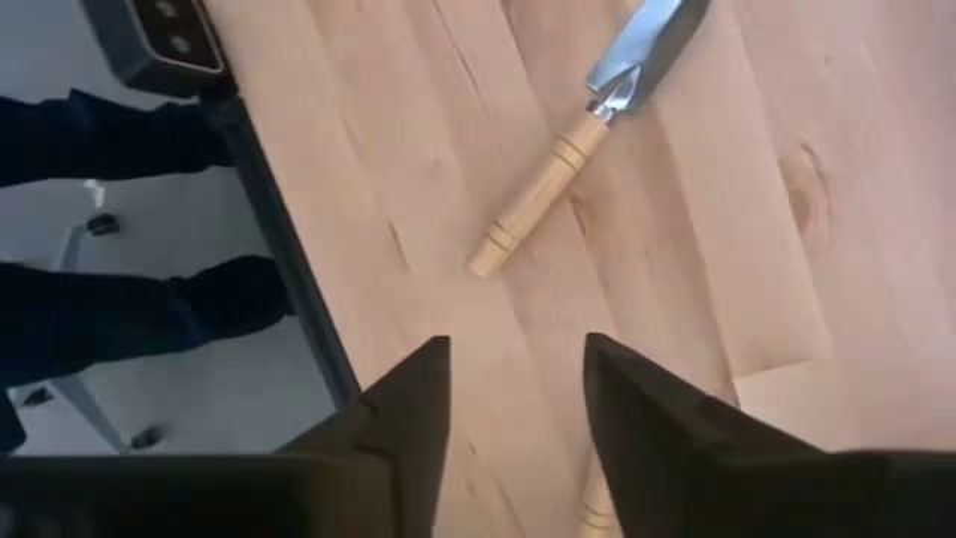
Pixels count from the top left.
Does a rightward nudge carry the wooden-handled trowel away from the centre or toward the centre of the image?
A. toward the centre
B. away from the centre
B. away from the centre

Panning which way, left or right, would be a mistake if you want the wooden-handled trowel centred in the shot?
A. left
B. right
A. left

